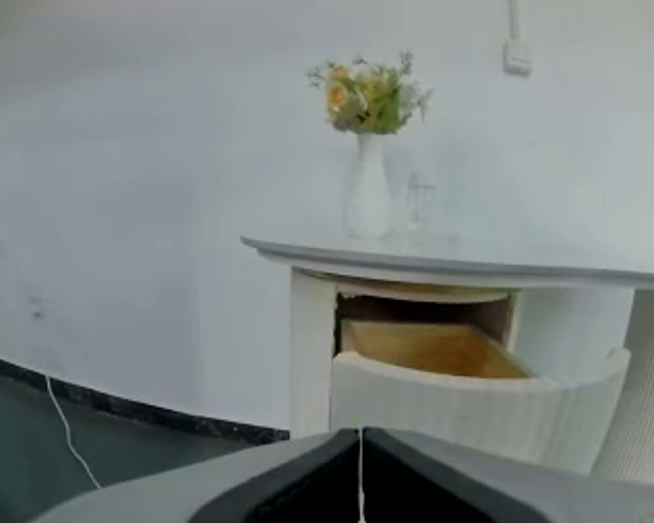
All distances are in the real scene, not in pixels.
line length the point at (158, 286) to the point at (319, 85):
31.2 in.
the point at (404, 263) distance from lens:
10.5 in.
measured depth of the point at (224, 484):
2.6 in.
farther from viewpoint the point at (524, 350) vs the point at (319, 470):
The point at (524, 350).
